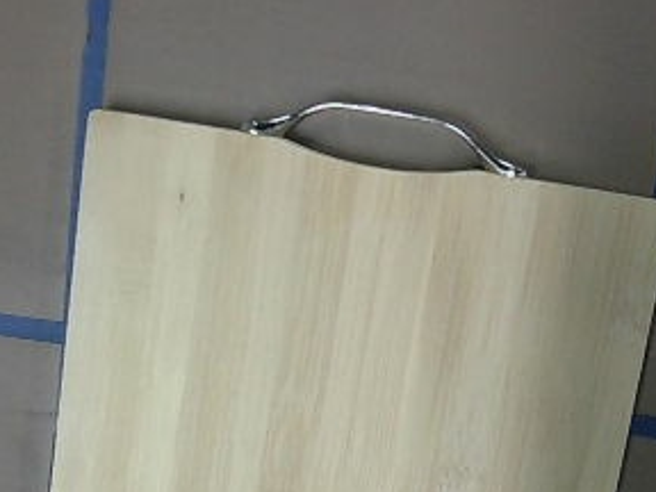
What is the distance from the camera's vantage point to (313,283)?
44.2 centimetres

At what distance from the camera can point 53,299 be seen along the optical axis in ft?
1.54

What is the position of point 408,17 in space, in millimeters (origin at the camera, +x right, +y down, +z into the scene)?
(33, -92, 438)

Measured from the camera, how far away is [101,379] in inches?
18.06

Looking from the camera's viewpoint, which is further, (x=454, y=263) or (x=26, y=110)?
(x=26, y=110)

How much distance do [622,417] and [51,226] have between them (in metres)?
0.26

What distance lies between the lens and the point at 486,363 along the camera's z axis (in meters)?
0.43

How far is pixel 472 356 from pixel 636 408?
74 millimetres

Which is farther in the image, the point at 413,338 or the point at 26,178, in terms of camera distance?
the point at 26,178

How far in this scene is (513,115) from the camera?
43.4 centimetres

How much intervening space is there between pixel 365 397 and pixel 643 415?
11.7 cm

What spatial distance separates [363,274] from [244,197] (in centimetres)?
5.9

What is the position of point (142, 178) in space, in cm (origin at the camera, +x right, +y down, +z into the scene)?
(-7.7, -2.7, 45.1)

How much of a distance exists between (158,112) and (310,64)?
67 mm

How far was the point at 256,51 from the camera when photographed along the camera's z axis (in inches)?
17.63

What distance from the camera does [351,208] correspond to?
1.439 feet

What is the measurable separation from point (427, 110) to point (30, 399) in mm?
216

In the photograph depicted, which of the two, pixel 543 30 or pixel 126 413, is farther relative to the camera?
pixel 126 413

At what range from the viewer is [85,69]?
459 millimetres

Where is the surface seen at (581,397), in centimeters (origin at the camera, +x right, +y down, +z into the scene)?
(10.5, 6.2, 42.9)

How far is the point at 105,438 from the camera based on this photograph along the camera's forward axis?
18.12 inches
